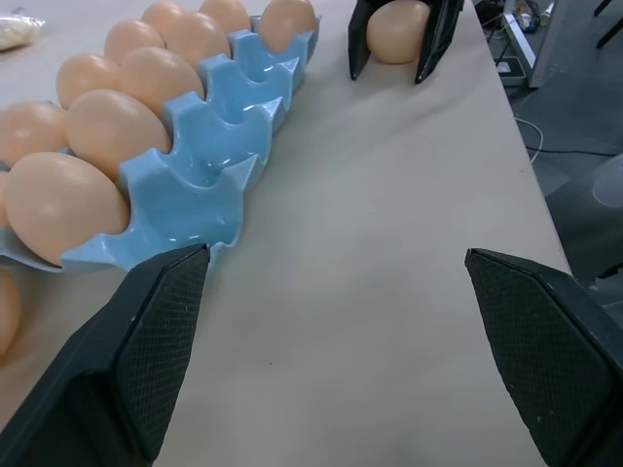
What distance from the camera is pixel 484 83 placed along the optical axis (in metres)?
0.251

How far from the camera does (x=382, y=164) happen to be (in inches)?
8.21

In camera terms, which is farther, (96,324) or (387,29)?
(387,29)

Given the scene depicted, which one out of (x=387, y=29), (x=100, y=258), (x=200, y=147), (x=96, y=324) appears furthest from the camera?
(x=387, y=29)

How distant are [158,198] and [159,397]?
0.110 m

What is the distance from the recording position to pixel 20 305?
166mm

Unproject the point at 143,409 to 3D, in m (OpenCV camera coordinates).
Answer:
(-0.028, 0.029, 0.064)

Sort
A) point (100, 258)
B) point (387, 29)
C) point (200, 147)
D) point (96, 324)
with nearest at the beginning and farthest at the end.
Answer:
point (96, 324) → point (100, 258) → point (200, 147) → point (387, 29)

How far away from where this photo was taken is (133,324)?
62mm

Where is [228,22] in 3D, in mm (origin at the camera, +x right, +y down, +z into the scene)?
(-59, -152, 270)

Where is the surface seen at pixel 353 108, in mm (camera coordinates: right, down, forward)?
(28, -84, 252)

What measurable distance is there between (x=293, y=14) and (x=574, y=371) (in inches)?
10.28

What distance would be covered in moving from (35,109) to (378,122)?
18.4 centimetres

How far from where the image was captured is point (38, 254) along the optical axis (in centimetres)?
15.3

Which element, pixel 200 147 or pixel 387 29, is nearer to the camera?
pixel 200 147

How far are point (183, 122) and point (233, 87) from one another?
0.048m

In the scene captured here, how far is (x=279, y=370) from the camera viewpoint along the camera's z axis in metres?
0.134

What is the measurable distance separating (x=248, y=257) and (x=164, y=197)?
45 mm

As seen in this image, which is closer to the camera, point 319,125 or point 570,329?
point 570,329

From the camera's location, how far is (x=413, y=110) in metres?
0.241

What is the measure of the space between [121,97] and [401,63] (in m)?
0.197

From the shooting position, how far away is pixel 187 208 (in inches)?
6.47

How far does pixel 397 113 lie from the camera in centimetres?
24.0
